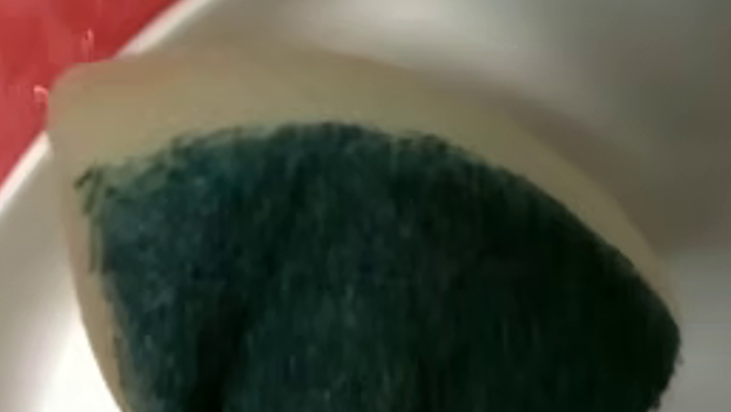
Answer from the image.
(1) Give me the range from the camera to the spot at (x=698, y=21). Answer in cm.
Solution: Roughly 11.5 centimeters.
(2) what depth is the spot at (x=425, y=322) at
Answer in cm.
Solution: 7.3 centimeters or so.
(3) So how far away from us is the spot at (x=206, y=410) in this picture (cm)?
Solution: The spot at (x=206, y=410) sits about 7.3 centimeters away.
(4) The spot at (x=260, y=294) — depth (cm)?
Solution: The depth is 7.2 centimeters.
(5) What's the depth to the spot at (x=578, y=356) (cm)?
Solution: The spot at (x=578, y=356) sits about 7.6 centimeters away.
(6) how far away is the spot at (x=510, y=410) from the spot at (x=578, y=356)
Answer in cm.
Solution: It's about 0.7 centimeters.
